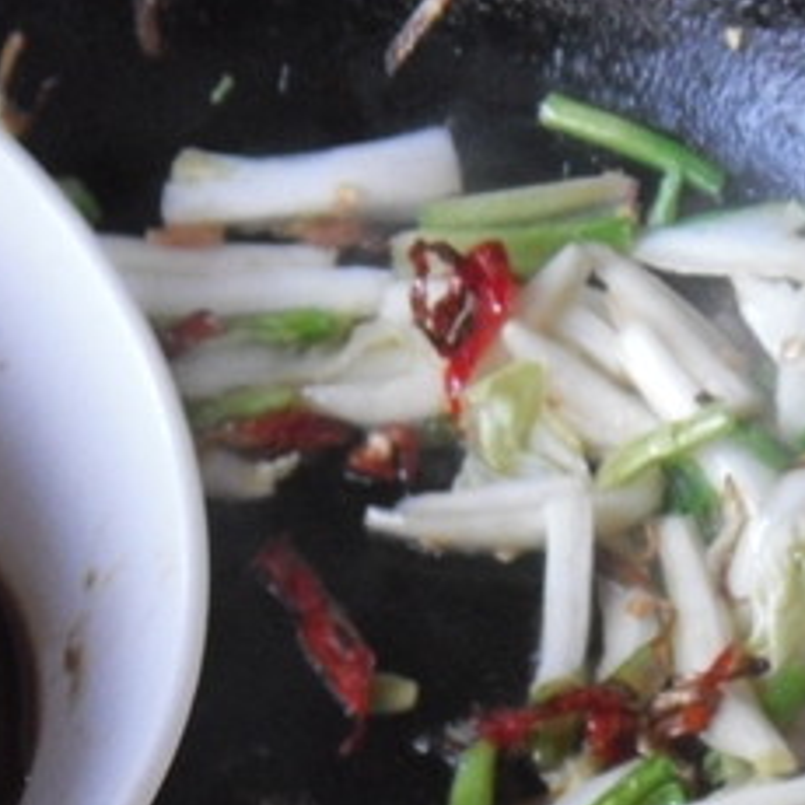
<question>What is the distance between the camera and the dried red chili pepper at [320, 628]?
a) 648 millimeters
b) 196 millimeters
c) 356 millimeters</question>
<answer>a) 648 millimeters</answer>
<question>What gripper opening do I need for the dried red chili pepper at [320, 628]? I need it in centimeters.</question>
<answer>1.0 centimeters</answer>
